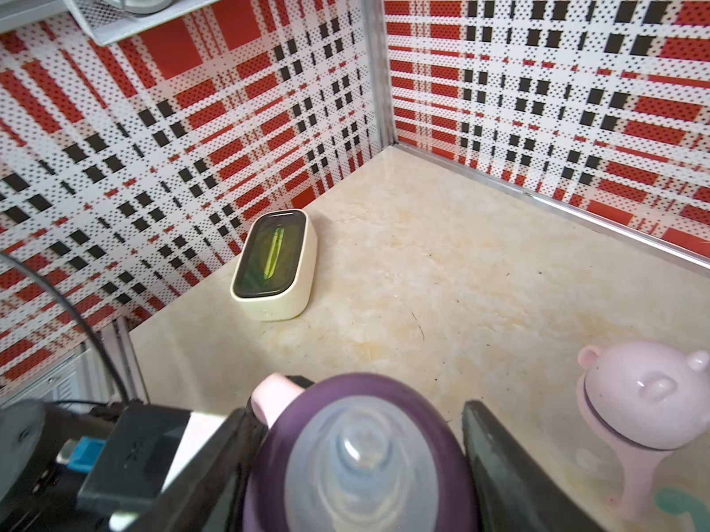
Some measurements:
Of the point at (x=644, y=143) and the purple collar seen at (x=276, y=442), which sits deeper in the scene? The point at (x=644, y=143)
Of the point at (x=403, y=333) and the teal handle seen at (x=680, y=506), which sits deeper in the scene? The point at (x=403, y=333)
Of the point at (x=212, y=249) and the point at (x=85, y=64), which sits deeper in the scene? The point at (x=212, y=249)
